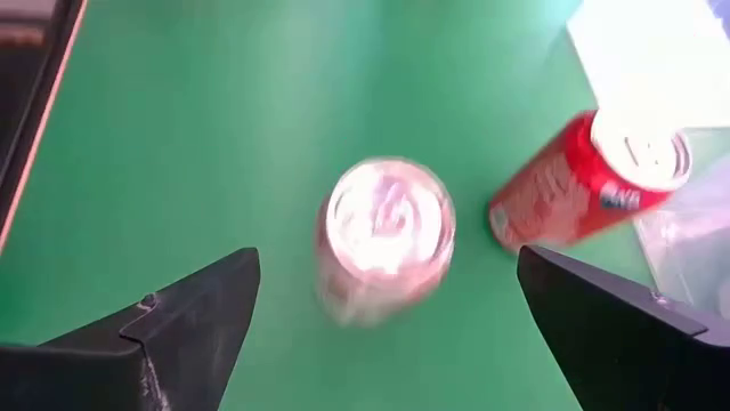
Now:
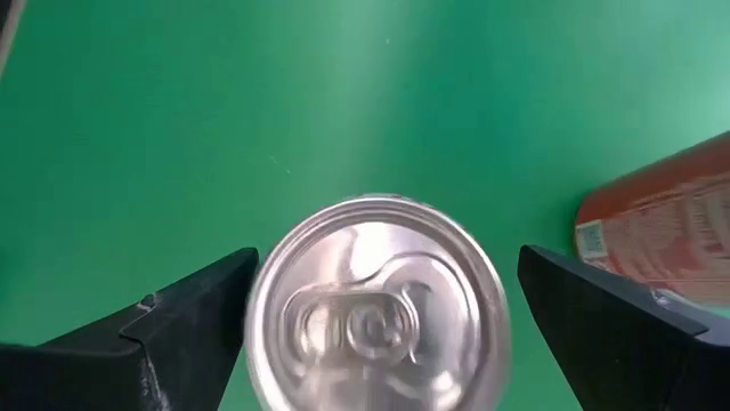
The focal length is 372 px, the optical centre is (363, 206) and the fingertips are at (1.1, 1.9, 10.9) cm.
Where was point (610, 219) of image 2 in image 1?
[507, 199]
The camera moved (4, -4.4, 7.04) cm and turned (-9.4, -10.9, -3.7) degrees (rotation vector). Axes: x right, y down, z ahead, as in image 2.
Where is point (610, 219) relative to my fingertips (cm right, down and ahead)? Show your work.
In image 1: (507, 199)
Lens distortion: small
Corrected for the turn = (507, 199) rotated by (9.4, 10.9, 3.7) degrees = (602, 146)
Parallax in y = 146 - 219 = -73 px
Pixels from centre = 146 - 206 = -60 px
Depth = (focal length * move down - pixels from centre * move ahead) / parallax = (372 * (-4.4) - (-60) * 7.04) / (-73) = (-1636.8 - (-422.4)) / (-73) = -1214.4 / (-73) = 16.6 cm
Right of the camera = (x - centre x) * depth / focal length = (610 - 363) * 16.6 / 372 = 11.0 cm
Down from the camera = (y - centre y) * depth / focal length = (219 - 206) * 16.6 / 372 = 0.6 cm
Offset = (right, down, depth) - fingertips = (11.0, 0.6, 16.6) - (1.1, 1.9, 10.9) = (9.9, -1.3, 5.7) cm
If I closed now, would that point be between the fingertips? no
